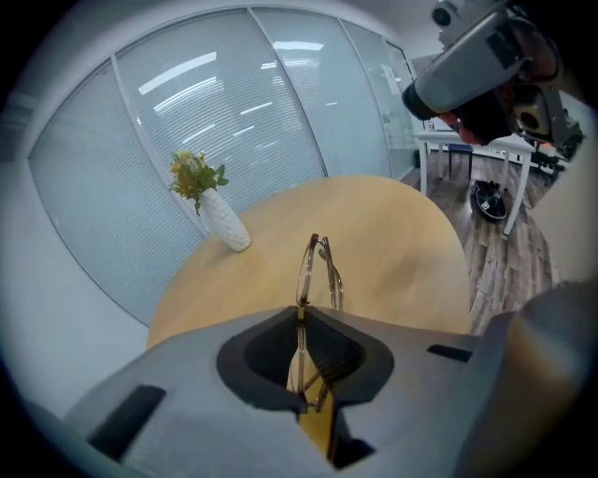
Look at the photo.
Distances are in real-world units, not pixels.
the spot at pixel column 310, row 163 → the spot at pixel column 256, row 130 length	49.0 centimetres
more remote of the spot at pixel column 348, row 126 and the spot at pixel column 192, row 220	the spot at pixel column 348, row 126
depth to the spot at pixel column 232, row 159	79.9 centimetres
